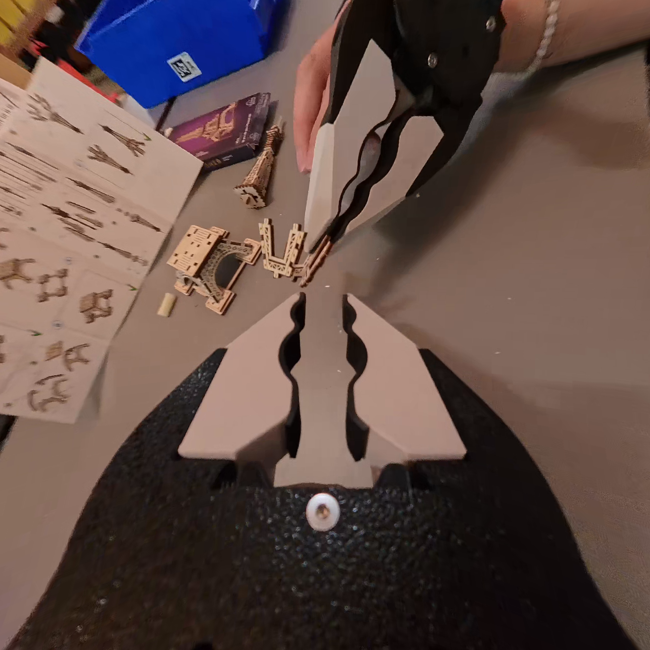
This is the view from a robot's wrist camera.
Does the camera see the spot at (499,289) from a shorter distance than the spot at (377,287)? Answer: yes
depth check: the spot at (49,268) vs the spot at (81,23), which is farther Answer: the spot at (81,23)
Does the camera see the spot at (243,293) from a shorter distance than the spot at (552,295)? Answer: no
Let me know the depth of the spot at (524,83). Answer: 22.9 cm
